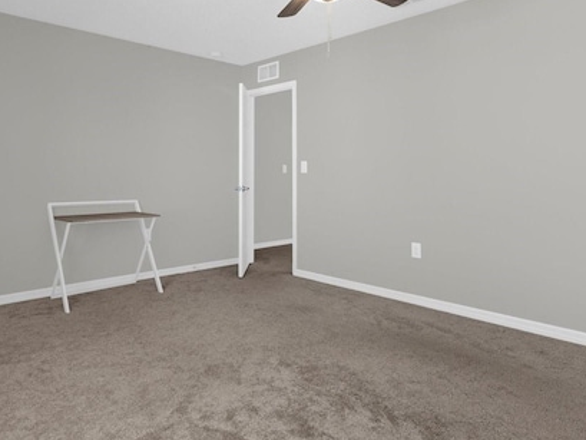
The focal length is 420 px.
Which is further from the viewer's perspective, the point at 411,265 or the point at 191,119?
the point at 191,119

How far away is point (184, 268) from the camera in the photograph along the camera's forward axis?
15.0 ft

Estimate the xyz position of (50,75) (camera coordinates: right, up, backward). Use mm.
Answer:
(-2149, 1284, -3449)

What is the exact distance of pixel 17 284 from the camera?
11.1ft

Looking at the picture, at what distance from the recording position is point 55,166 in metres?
3.53

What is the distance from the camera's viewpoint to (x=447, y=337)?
9.71ft

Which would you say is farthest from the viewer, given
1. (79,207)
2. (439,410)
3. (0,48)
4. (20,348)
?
(79,207)

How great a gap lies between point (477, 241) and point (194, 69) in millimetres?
3307

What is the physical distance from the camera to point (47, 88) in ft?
11.3

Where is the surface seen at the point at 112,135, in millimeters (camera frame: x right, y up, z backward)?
(-1768, 828, -3894)

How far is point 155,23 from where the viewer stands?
3.48 m

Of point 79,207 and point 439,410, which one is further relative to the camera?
point 79,207

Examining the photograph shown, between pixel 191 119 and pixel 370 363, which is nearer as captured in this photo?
pixel 370 363

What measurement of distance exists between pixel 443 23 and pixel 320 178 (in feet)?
5.65

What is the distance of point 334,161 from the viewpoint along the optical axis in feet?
13.7

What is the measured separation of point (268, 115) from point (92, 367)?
4750 mm

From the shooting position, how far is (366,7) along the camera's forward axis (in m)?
3.30

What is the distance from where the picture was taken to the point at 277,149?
6.40m

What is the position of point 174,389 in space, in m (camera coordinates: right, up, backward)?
(-0.60, -0.84, -2.09)

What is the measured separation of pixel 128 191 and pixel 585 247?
146 inches

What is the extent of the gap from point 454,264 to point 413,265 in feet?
1.14

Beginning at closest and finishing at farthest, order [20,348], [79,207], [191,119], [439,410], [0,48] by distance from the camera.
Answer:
[439,410] → [20,348] → [0,48] → [79,207] → [191,119]

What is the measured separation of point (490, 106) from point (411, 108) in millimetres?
614
